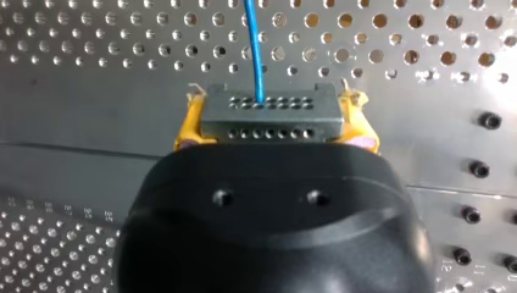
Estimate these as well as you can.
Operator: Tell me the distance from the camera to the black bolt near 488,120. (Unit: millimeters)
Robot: Depth: 213 mm.
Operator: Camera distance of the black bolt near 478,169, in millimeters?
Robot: It's 224 mm away.
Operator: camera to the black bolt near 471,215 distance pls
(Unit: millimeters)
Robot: The camera is 232 mm from the black bolt near 471,215.
